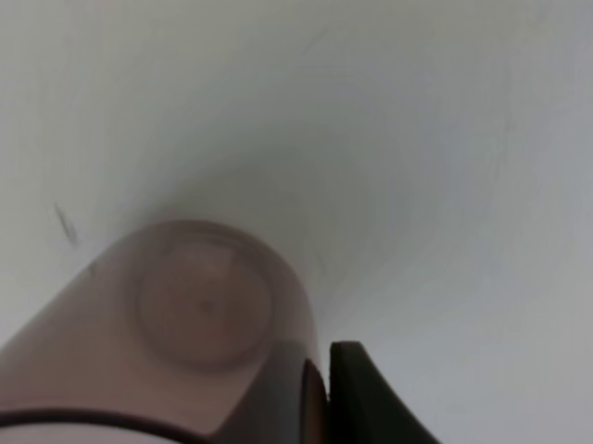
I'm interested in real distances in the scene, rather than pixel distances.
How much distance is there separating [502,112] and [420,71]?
24 mm

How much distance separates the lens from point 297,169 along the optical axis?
149mm

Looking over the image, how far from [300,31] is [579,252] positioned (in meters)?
0.10

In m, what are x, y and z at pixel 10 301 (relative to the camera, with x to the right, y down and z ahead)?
(-0.082, 0.021, 0.160)

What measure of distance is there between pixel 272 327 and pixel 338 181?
0.05 metres

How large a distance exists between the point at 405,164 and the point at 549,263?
0.05 m

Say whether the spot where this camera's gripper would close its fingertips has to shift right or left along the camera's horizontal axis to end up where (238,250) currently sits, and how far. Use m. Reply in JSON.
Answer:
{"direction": "left", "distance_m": 0.021}

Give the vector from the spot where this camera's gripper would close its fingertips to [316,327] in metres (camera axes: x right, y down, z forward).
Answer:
(0.001, 0.000, 0.039)

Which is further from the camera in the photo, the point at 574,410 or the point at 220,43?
the point at 574,410

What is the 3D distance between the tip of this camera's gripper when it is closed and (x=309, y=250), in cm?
4.0

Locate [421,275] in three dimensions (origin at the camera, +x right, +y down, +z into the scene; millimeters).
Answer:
(34, 14, 158)

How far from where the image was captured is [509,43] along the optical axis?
138mm

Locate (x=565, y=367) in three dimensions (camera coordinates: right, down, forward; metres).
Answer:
(0.077, 0.042, 0.166)

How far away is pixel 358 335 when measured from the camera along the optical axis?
16.4cm

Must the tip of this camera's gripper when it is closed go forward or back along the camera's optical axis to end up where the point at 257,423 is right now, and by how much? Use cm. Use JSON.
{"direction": "back", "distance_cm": 3.2}

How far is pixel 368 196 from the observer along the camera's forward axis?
151mm

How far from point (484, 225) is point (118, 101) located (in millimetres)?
101

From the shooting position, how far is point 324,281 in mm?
159

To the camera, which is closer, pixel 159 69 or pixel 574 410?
pixel 159 69

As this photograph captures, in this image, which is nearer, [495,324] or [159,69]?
[159,69]

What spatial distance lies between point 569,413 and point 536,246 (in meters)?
0.06

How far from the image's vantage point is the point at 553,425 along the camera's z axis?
0.17 m

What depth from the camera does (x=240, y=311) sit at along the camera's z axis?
158mm

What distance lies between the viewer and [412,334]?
0.536 feet

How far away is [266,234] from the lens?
0.16 meters
